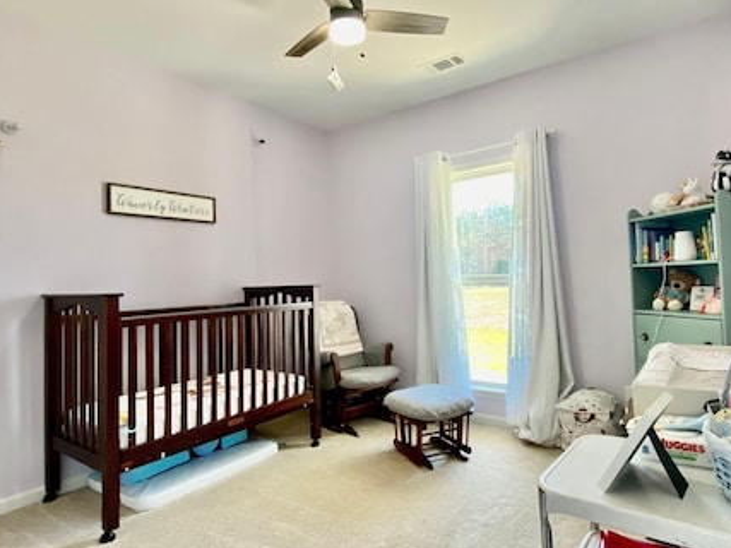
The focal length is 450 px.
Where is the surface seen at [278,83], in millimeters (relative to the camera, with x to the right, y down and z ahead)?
(-642, -1442, 3362)

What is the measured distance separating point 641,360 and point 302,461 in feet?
7.03

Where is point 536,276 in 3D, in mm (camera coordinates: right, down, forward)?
(1221, 15, 3069)

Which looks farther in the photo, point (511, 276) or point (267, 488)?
point (511, 276)

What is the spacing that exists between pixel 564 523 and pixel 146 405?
2197mm

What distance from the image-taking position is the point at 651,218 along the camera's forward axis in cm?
245

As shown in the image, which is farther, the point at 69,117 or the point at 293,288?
the point at 293,288

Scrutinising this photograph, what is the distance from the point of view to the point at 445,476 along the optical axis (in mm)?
2550

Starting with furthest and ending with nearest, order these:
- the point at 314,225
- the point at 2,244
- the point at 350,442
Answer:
1. the point at 314,225
2. the point at 350,442
3. the point at 2,244

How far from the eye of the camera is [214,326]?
2.73 meters

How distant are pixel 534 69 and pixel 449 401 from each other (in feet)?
8.03

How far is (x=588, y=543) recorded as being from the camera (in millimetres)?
1103

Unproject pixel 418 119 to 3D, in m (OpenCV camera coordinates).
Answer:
(0.48, -1.36, 3.84)

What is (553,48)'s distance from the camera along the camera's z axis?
285 cm

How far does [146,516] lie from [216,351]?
2.86 feet

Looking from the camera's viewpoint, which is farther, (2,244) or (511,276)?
(511,276)

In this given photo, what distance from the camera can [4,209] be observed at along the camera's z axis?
97.9 inches

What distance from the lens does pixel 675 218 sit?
2530 mm

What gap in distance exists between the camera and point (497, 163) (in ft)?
11.2

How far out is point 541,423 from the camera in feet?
9.73

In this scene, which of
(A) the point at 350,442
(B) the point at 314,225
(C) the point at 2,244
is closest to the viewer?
(C) the point at 2,244

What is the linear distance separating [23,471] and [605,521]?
9.47 feet

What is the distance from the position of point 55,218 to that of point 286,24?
173 centimetres
